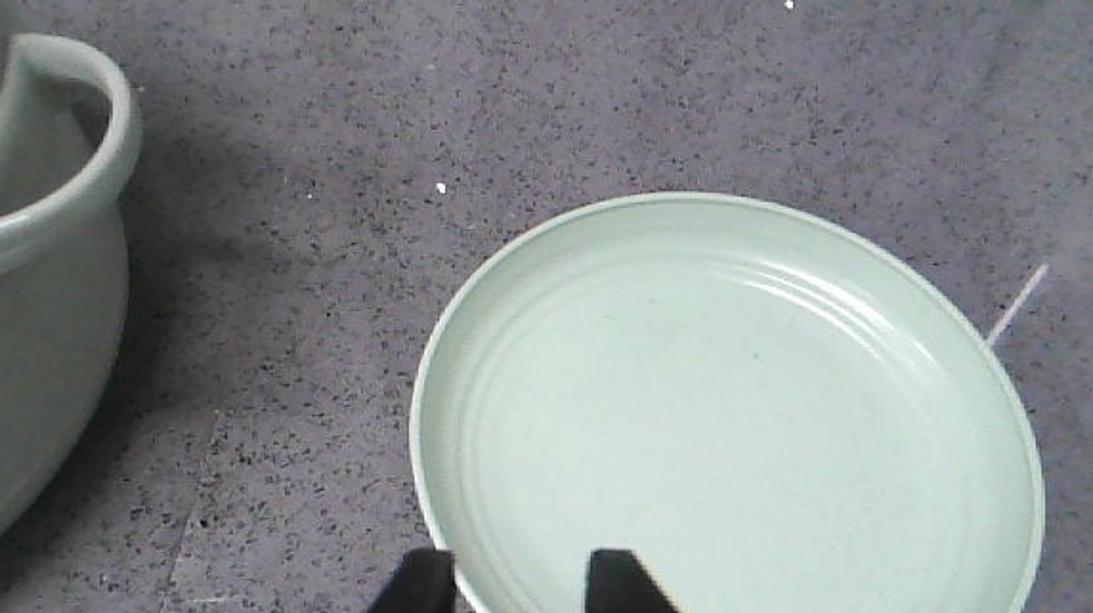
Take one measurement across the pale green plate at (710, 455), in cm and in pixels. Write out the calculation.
Real size ≈ 19.4 cm
Edges: (415, 398), (1041, 521)
Size in pixels = √((1041 - 415)² + (521 - 398)²) = 638 px
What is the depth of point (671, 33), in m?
0.450
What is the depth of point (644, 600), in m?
0.102
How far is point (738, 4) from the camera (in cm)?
46.4
